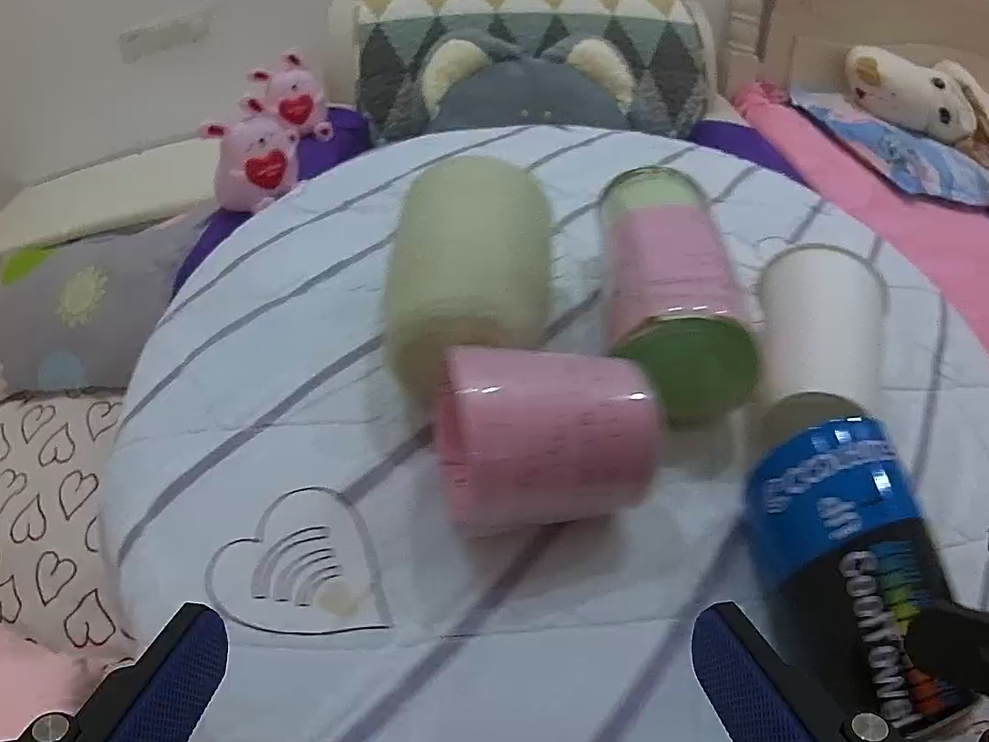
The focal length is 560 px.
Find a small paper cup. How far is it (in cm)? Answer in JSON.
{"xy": [541, 436], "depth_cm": 16.8}
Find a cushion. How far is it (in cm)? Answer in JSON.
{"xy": [69, 317], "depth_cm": 81.6}
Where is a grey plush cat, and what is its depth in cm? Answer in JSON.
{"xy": [480, 78], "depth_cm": 77.9}
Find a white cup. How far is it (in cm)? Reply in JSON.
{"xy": [825, 300], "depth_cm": 20.0}
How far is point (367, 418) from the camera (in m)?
0.24
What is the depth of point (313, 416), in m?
0.24
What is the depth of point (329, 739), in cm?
16.0
